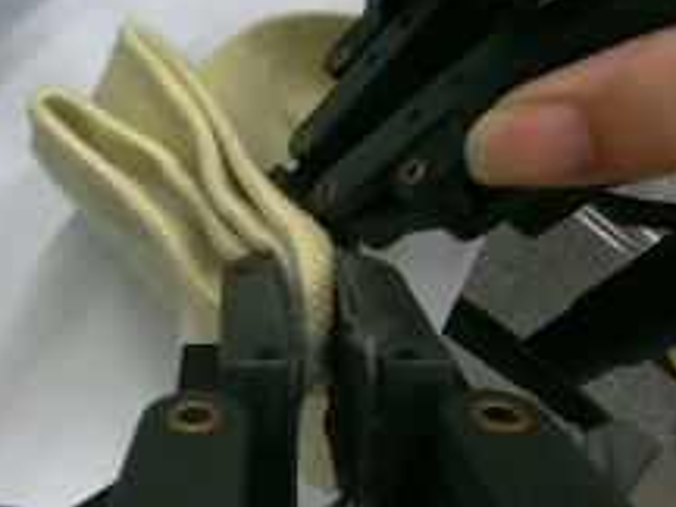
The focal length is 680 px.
* **the spot at pixel 665,192 camera range:** 147.5 centimetres
* **the spot at pixel 32,57 camera range:** 18.5 centimetres
* **the spot at pixel 564,23 depth estimate:** 11.6 centimetres
* **the spot at pixel 536,395 z-depth:** 44.9 centimetres
